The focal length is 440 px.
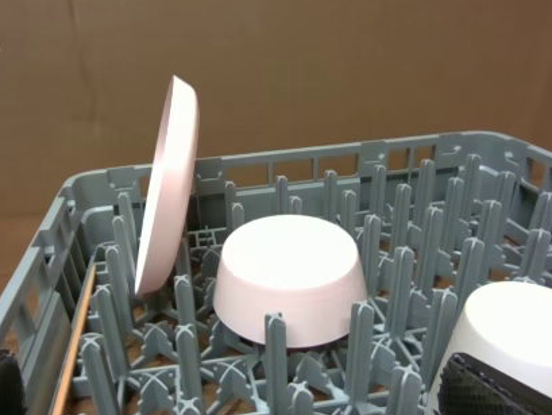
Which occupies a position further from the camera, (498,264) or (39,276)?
(498,264)

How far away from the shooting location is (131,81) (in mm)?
541

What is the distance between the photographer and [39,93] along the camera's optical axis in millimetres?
530

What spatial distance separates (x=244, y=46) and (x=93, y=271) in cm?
32.4

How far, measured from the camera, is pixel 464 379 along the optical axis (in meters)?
0.09

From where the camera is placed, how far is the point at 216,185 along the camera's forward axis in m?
0.47

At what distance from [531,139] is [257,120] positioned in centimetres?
38.9

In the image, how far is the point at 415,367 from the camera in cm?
32.4

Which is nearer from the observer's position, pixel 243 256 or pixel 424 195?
pixel 243 256

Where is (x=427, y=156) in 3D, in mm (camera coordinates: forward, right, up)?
(525, 172, 59)

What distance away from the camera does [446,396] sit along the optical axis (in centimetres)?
9.6

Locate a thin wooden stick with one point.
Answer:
[73,353]

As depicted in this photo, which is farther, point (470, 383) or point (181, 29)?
point (181, 29)

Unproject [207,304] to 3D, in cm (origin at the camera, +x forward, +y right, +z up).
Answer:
(37.3, -6.0, -8.4)

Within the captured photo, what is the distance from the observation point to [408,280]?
35.3 centimetres

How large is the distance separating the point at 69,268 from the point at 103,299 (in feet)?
0.41

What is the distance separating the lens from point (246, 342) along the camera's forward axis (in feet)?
1.10

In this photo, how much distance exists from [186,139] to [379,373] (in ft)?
0.68
